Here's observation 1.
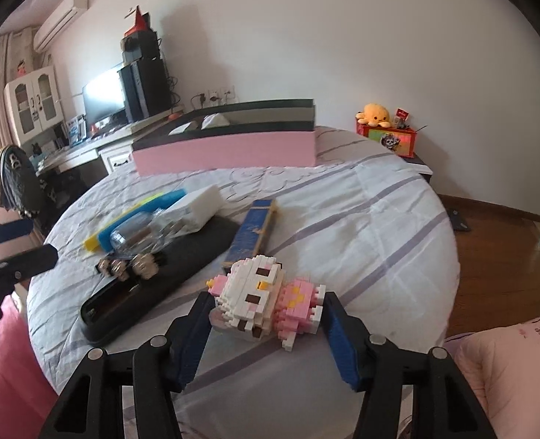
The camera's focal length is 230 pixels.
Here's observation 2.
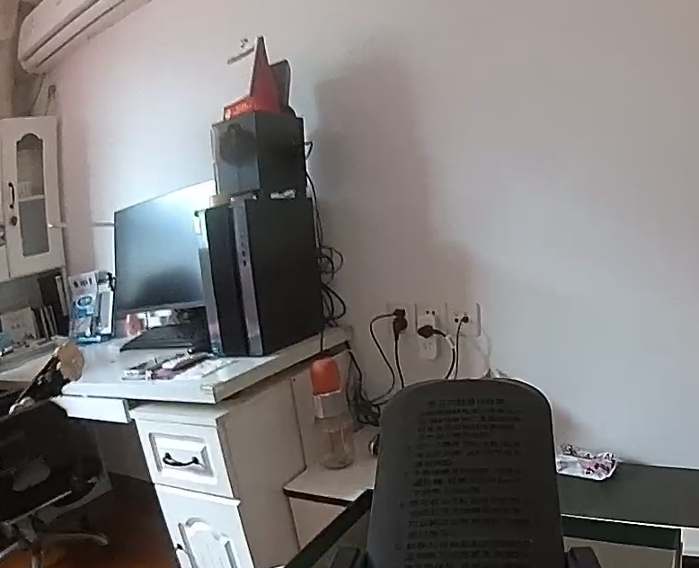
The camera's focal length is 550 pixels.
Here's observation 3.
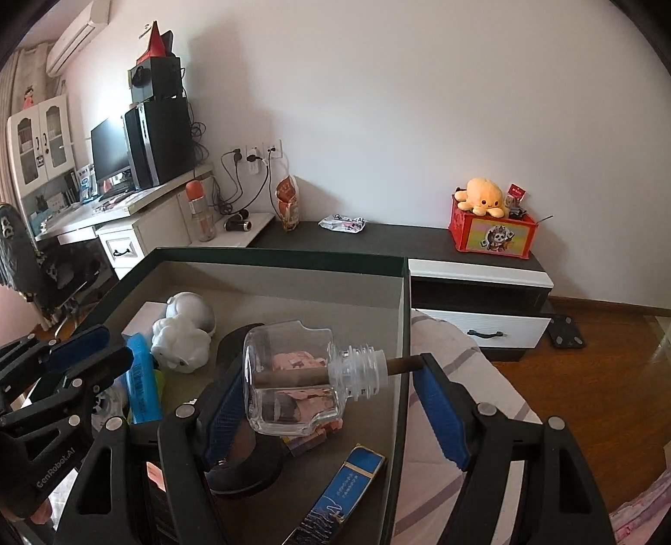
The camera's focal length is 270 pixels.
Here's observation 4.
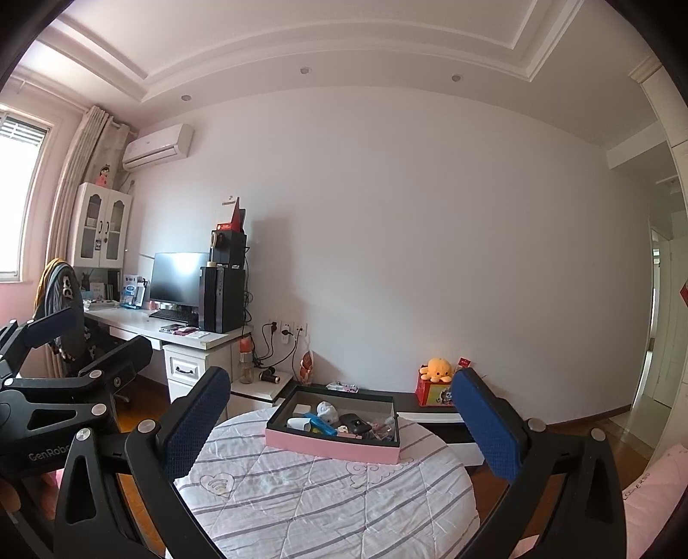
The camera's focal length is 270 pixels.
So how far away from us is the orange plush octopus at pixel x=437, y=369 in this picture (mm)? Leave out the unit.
1372
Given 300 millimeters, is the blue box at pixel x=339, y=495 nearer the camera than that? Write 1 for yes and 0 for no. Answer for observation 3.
1
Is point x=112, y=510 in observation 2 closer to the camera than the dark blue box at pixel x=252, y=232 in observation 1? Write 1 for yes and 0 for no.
0
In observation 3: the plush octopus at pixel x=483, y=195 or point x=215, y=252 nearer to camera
point x=215, y=252
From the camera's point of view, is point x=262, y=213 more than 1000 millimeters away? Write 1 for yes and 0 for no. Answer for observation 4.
1
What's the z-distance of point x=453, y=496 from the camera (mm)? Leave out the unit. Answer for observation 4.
336
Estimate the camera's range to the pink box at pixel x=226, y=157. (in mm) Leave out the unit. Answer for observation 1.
290
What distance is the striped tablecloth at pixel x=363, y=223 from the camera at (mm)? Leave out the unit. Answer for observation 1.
174
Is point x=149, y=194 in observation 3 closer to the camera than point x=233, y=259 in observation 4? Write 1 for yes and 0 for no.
1
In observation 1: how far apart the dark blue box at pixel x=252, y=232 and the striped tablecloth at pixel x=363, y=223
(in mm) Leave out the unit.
89
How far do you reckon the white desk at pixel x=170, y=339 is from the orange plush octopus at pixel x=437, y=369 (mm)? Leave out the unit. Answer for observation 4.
1454
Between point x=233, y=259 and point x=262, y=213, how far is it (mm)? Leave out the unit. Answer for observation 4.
421
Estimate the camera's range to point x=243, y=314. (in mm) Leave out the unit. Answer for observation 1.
88
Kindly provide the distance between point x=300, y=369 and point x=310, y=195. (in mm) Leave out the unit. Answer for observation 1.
156
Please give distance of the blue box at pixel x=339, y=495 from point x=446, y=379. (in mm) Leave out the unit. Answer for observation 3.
85
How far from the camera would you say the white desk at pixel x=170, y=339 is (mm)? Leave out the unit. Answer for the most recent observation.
1174
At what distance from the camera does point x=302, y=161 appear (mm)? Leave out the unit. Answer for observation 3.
1066
